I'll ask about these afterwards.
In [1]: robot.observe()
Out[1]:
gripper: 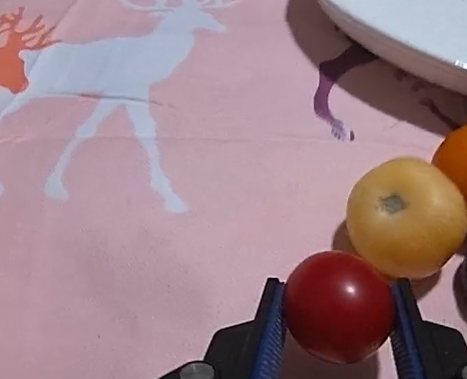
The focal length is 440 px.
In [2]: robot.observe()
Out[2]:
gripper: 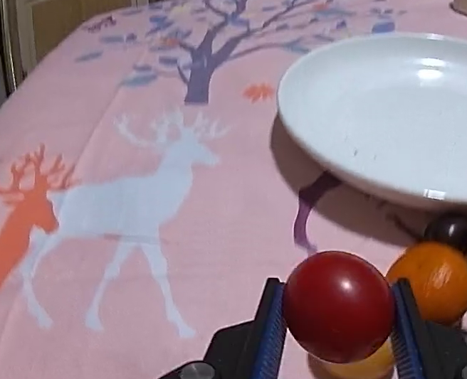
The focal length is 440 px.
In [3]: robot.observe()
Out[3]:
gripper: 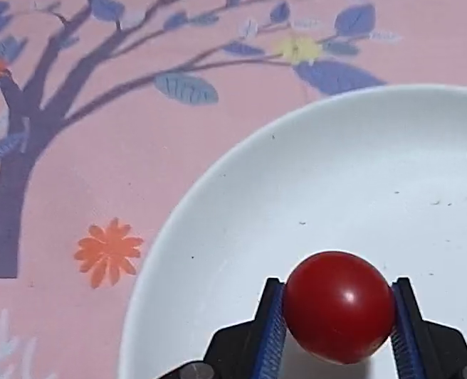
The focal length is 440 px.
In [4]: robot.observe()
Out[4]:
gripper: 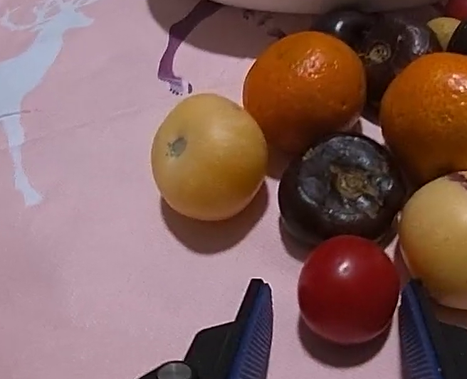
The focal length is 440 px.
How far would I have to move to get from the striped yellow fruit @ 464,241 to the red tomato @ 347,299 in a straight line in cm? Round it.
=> ~3 centimeters
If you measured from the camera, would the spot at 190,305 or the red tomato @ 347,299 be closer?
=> The red tomato @ 347,299, I think.
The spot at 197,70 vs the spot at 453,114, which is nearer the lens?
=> The spot at 453,114 sits closer.
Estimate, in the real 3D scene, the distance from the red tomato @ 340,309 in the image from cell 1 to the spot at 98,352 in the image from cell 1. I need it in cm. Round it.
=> Just about 8 centimeters.
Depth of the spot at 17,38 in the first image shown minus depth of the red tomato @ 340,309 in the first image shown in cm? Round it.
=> 16 centimeters more distance.
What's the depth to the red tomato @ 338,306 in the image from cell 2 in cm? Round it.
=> 10 centimeters from the camera.
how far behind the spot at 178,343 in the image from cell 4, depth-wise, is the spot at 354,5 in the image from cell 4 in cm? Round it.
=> 5 centimeters behind.
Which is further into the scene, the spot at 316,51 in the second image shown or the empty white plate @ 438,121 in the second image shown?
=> The spot at 316,51 in the second image shown, it's more distant.
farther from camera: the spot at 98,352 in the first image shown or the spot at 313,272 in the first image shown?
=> The spot at 98,352 in the first image shown is more distant.
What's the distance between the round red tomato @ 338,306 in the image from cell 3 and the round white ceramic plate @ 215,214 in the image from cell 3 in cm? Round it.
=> That's roughly 7 centimeters.
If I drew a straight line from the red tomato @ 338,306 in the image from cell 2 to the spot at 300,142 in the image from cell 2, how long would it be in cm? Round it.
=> Around 18 centimeters, point to point.
